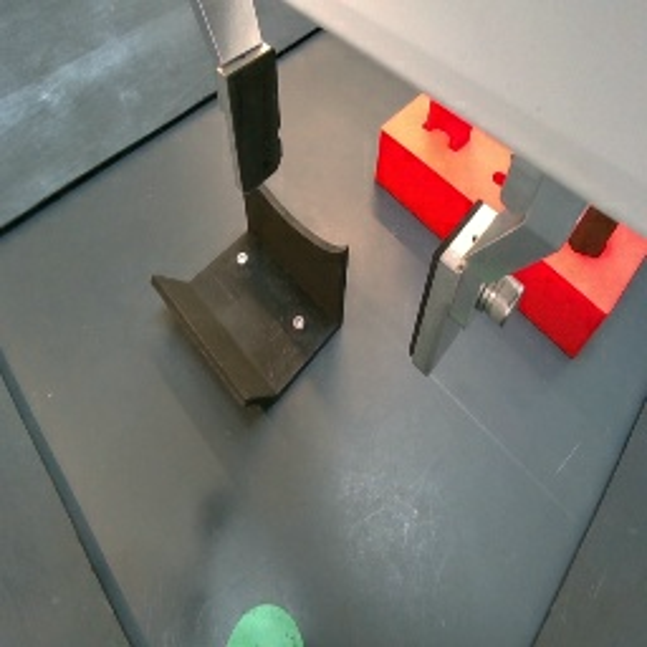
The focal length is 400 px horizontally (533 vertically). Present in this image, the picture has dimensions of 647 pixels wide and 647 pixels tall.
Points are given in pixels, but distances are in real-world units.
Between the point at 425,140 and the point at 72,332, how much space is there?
1.150 feet

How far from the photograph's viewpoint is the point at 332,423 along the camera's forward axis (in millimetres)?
307

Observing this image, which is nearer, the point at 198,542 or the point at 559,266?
the point at 198,542

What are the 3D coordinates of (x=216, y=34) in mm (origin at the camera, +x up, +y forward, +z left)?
(78, 140, 36)

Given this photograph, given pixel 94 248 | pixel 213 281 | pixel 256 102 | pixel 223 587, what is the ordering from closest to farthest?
1. pixel 256 102
2. pixel 223 587
3. pixel 213 281
4. pixel 94 248

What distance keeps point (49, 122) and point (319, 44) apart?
344 millimetres

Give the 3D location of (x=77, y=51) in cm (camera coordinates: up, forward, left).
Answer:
(21.8, 41.7, 25.5)

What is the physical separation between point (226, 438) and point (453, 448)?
174 millimetres

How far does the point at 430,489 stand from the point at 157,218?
321 millimetres

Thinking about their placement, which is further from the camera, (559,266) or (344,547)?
(559,266)

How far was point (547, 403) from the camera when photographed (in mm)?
316

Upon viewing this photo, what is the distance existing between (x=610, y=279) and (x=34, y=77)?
552mm

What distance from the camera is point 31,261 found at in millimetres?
378

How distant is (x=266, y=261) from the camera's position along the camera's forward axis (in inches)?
14.45

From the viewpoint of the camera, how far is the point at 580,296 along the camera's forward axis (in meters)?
0.304

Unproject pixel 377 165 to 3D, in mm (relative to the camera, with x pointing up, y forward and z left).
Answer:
(125, 415, -65)

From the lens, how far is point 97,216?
405 millimetres

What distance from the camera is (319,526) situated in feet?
0.900

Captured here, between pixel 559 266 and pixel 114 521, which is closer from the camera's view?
pixel 114 521

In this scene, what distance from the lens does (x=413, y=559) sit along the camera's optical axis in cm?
26.5

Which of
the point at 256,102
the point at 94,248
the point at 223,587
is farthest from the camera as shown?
the point at 94,248

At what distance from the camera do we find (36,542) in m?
0.243

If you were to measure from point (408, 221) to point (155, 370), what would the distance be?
262 millimetres
